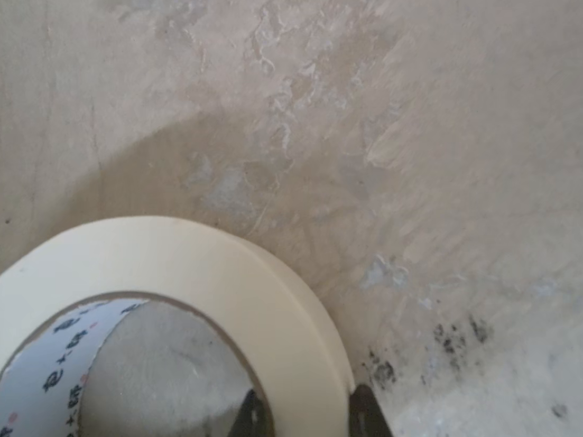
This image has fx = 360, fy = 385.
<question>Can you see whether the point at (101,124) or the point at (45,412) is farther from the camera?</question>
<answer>the point at (101,124)</answer>
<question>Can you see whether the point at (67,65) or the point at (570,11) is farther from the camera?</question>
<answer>the point at (67,65)</answer>
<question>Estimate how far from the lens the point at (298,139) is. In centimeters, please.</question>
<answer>13.5 cm</answer>
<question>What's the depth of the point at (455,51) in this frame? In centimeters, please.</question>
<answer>13.3 cm</answer>
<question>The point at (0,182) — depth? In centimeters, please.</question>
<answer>14.6 cm</answer>
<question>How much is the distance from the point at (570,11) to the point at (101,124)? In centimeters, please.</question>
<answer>18.8 cm</answer>
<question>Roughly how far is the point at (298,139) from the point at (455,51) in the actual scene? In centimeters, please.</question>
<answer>6.9 cm</answer>
